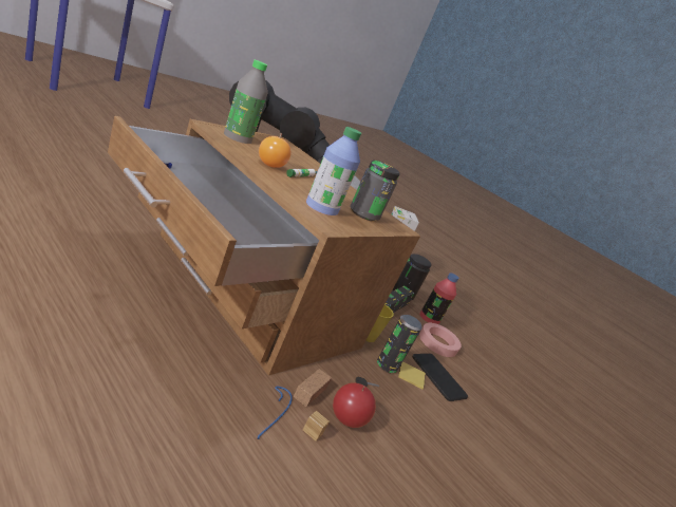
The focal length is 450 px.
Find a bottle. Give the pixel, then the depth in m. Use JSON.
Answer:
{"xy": [335, 173], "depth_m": 0.796}

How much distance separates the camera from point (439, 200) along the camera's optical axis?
9.167ft

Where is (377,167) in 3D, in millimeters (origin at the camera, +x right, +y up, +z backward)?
(75, 163, -851)

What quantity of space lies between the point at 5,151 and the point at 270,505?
1180 millimetres

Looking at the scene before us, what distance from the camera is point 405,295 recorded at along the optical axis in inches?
51.17

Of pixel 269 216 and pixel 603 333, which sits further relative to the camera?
pixel 603 333

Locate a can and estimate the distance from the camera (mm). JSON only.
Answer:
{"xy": [399, 343], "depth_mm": 981}

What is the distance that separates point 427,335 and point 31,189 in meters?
1.063

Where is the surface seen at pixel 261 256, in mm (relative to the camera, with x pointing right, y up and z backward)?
(-119, -4, -697)

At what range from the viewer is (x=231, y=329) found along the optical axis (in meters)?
0.939

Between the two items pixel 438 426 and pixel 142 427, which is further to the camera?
pixel 438 426

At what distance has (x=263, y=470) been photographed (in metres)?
0.680

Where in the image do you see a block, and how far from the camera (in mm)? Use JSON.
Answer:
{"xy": [316, 426], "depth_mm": 759}

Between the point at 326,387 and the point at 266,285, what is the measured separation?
0.773ft

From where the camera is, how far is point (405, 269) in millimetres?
1354

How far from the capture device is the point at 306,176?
992 mm

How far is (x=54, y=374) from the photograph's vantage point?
684 millimetres

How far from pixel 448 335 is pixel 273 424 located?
2.112ft

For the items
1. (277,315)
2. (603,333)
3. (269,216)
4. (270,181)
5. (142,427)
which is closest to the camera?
(142,427)

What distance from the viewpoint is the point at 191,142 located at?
1.030 meters

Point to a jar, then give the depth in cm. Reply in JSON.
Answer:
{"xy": [414, 274], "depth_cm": 133.4}
